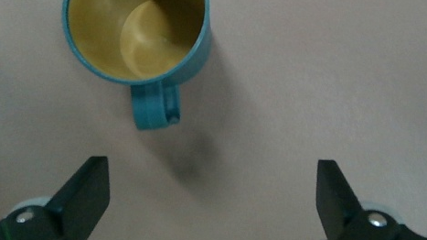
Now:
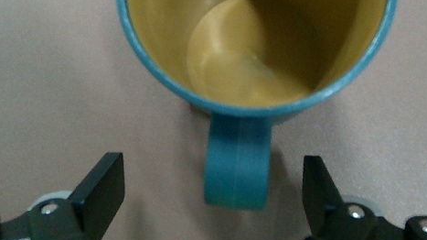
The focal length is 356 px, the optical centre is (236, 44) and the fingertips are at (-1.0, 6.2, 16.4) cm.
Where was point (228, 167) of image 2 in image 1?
[143, 110]
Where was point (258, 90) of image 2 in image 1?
[170, 60]
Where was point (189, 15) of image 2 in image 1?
[115, 23]
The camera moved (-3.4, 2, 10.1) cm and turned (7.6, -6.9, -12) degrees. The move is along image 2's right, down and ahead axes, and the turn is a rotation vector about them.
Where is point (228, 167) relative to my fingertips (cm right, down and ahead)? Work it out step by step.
In image 1: (143, 110)
Lens distortion: small
Without the rotation = (143, 110) rotated by (-7.6, 6.9, 12) degrees = (169, 141)
Shift in x = 169 - 228 = -59 px
Pixels from centre = 169 - 236 = -67 px
Depth = (focal length · move right - pixels from centre · move ahead) / shift = (356 · (-3.4) - (-67) · 10.1) / (-59) = (-1210.4 - (-676.7)) / (-59) = -533.7 / (-59) = 9.0 cm
Right of the camera = (x - centre x) · depth / focal length = (228 - 236) · 9.0 / 356 = -0.2 cm
Down from the camera = (y - centre y) · depth / focal length = (167 - 44) · 9.0 / 356 = 3.1 cm
Offset = (right, down, depth) - fingertips = (-0.2, 3.1, 9.0) - (-1.0, 6.2, 16.4) = (0.8, -3.1, -7.4) cm
Between the fingers? no
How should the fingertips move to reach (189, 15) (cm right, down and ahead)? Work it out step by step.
In image 1: (115, 23)
Lens distortion: small
Without the rotation = (115, 23) rotated by (-7.6, 6.9, 12) degrees = (163, 50)
Shift in y = 50 - 15 = 35 px
Pixels from centre = 50 - 44 = 6 px
Depth = (focal length · move down - pixels from centre · move ahead) / shift = (356 · 2 - 6 · 10.1) / 35 = (712 - 60.6) / 35 = 651.4 / 35 = 18.6 cm
Right of the camera = (x - centre x) · depth / focal length = (189 - 236) · 18.6 / 356 = -2.5 cm
Down from the camera = (y - centre y) · depth / focal length = (15 - 44) · 18.6 / 356 = -1.5 cm
Offset = (right, down, depth) - fingertips = (-2.5, -1.5, 18.6) - (-1.0, 6.2, 16.4) = (-1.5, -7.7, 2.2) cm
Between the fingers? no
